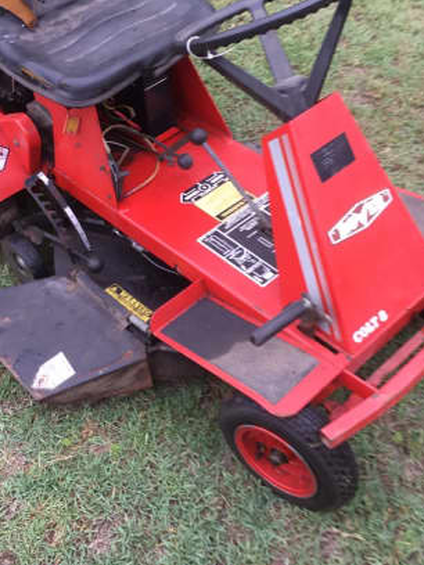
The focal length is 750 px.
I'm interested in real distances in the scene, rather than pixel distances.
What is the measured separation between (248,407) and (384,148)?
71.2 inches

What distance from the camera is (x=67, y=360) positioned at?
2484 mm

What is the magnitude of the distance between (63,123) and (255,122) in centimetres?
124

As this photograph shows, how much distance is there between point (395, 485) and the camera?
7.83 feet

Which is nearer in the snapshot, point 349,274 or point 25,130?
point 349,274

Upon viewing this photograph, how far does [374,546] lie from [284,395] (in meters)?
0.59

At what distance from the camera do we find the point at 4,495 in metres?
2.44

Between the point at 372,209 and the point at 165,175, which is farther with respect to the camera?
the point at 165,175

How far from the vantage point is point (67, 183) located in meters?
2.82

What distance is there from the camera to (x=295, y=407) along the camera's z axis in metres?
2.02

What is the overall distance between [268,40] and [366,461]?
1.34m

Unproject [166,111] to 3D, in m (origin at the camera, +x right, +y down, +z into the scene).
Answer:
(-0.17, -0.66, 2.89)

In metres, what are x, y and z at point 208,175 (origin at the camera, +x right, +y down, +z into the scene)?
(-0.01, -0.39, 2.76)

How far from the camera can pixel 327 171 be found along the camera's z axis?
2.09 m

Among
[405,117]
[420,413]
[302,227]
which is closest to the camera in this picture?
[302,227]

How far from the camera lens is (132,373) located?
2.51 m

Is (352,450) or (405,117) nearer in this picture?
(352,450)

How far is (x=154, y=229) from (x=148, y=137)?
0.44 m

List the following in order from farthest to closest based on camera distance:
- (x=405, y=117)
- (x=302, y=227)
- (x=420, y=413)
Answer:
(x=405, y=117)
(x=420, y=413)
(x=302, y=227)

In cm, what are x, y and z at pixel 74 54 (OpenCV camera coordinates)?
(-46, -76, 249)

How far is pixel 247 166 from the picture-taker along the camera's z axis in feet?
9.10

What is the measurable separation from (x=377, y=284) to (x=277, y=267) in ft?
1.02

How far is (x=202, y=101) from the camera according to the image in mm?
2900
